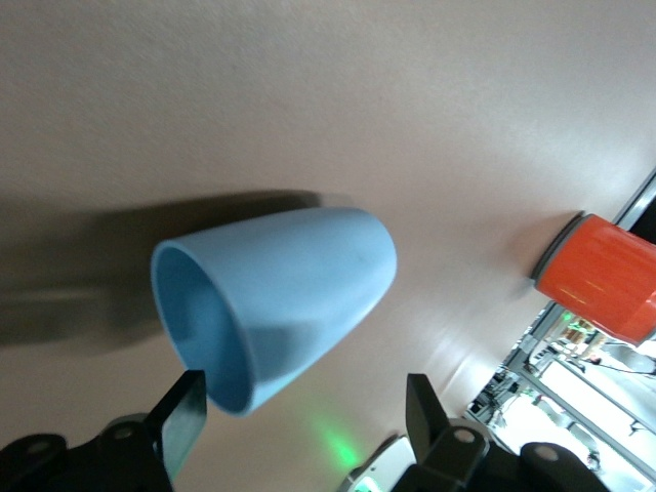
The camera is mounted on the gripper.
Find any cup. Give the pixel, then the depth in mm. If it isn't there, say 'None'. <298, 277>, 155mm
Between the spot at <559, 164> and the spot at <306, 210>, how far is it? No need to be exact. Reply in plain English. The distance of the spot at <306, 210> from the spot at <559, 164> is about 440mm.
